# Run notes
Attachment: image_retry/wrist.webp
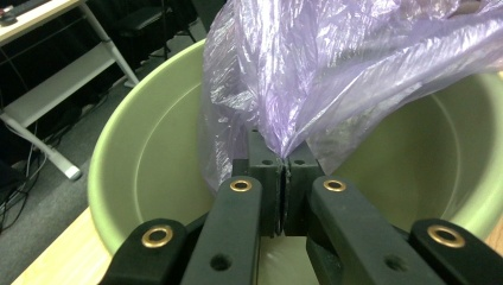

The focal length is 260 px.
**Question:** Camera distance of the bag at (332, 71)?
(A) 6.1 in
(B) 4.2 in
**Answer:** B

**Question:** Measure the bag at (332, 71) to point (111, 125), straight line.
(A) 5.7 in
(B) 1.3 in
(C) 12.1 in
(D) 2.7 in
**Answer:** A

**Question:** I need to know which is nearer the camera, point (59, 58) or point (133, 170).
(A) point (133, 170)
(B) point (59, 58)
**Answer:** A

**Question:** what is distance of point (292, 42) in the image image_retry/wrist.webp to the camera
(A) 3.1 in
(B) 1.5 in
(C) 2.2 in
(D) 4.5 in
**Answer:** D

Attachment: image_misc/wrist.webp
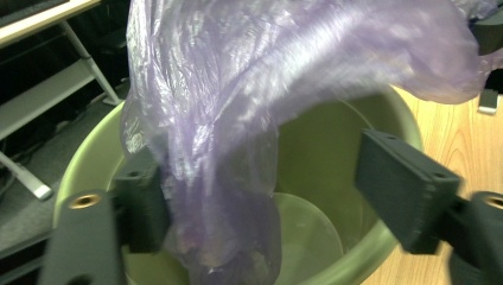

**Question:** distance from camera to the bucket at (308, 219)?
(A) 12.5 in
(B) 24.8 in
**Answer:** A

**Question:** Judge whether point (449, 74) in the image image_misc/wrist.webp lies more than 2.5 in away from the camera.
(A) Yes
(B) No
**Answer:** A

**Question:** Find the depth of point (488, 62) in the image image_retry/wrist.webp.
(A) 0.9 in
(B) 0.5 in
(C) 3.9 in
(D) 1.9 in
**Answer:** C

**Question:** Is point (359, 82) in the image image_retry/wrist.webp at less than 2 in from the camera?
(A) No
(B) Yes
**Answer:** A

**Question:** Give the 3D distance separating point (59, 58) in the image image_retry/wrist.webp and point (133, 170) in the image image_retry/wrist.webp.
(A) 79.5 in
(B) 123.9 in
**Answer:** A

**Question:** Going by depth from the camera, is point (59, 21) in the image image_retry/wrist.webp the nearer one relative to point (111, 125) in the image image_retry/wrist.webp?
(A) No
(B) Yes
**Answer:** A

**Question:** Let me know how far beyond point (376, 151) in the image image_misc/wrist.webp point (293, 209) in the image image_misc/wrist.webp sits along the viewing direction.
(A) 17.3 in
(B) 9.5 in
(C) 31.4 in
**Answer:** B

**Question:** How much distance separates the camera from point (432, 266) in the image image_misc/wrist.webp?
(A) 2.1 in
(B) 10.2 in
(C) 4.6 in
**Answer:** B

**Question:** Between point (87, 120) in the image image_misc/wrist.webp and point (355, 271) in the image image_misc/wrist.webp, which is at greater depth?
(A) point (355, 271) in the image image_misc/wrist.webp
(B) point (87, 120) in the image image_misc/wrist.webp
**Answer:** B

